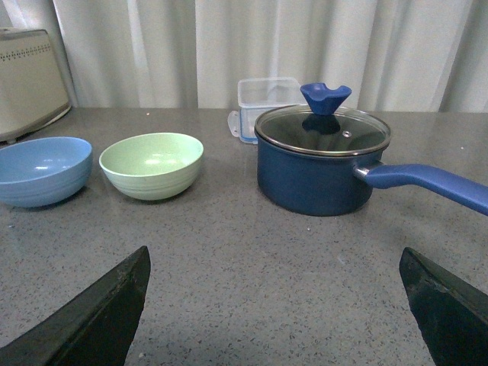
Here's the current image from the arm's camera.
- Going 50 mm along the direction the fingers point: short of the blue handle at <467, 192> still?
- Yes
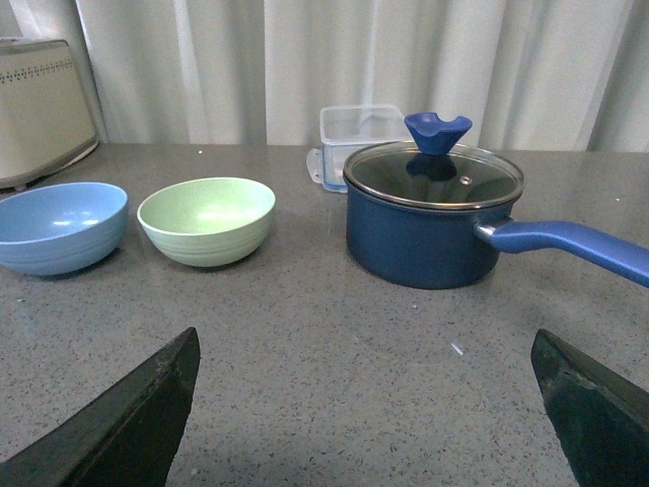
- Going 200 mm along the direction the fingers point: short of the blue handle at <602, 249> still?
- No
